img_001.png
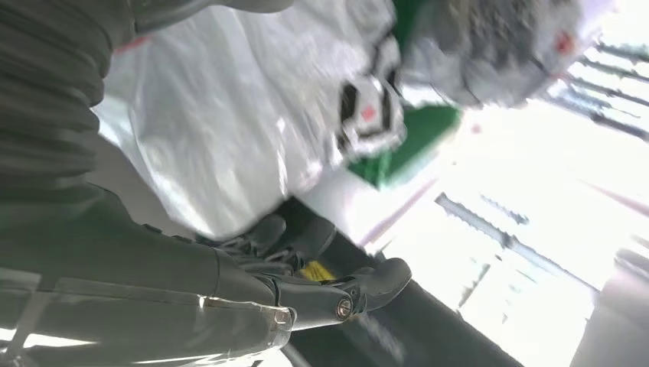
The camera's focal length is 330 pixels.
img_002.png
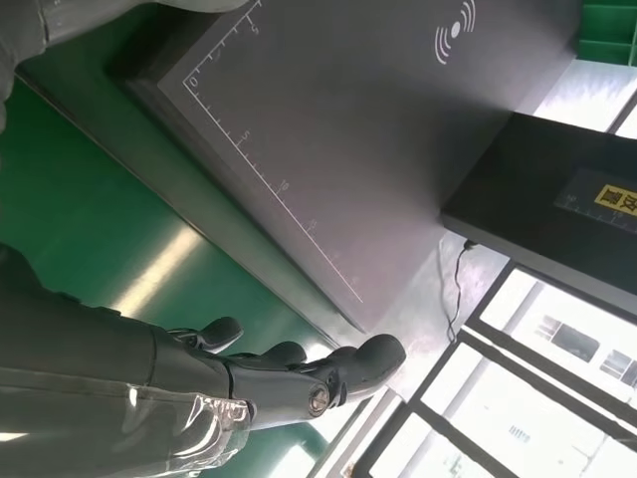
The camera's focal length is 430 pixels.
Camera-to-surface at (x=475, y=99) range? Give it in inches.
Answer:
16.4 inches
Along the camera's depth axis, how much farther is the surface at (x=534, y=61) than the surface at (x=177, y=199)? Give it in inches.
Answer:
7.9 inches
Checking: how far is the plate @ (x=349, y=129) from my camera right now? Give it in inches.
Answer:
12.2 inches
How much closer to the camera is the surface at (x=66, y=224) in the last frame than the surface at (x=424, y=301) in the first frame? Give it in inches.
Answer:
5.7 inches
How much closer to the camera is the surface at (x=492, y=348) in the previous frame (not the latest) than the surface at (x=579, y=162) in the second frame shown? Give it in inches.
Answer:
3.2 inches
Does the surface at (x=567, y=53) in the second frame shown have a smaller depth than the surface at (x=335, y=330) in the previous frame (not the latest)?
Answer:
no
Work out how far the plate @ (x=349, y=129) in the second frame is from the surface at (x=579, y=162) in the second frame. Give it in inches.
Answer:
10.2 inches
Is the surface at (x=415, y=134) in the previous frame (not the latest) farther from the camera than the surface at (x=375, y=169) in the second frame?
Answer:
yes
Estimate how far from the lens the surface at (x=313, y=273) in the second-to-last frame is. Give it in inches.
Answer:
15.7 inches
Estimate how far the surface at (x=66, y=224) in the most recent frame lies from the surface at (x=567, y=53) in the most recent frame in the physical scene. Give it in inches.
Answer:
22.5 inches
